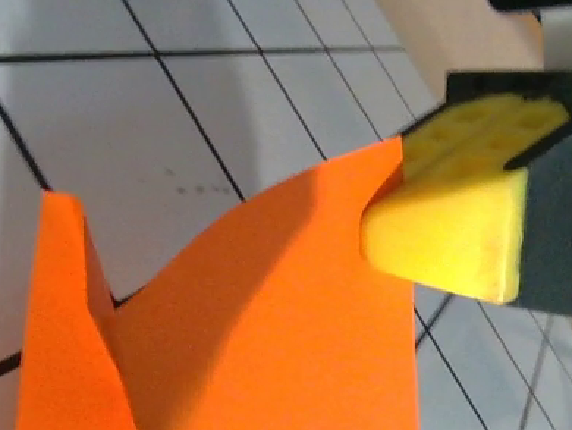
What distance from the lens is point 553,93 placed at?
0.549 ft

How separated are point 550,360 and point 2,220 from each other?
476mm

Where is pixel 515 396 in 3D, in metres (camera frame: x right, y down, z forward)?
(0.162, 0.129, 0.414)

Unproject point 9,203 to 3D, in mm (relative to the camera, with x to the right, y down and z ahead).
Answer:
(-89, -4, 181)

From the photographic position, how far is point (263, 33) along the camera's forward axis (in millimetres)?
383

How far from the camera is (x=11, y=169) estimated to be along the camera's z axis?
187 mm

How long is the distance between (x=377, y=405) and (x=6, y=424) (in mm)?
101

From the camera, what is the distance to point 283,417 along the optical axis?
13.7cm

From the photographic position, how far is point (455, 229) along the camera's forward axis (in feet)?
0.46

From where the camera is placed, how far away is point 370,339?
15.3 cm

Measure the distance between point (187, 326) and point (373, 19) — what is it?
51.9cm

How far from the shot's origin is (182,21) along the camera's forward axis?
1.031 feet

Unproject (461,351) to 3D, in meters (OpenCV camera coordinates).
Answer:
(0.114, 0.090, 0.383)

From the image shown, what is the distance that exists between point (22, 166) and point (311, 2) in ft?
1.12

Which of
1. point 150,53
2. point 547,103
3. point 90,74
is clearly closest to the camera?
point 547,103

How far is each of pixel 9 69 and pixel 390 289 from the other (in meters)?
0.16

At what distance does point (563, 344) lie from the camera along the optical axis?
0.56m

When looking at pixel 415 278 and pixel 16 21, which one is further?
pixel 16 21

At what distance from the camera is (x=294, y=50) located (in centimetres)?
40.7

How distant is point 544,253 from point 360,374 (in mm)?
55

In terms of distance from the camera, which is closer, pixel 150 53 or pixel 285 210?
pixel 285 210

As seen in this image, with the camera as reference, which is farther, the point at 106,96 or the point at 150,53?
the point at 150,53

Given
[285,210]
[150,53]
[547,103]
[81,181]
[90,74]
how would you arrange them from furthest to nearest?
[150,53]
[90,74]
[81,181]
[547,103]
[285,210]
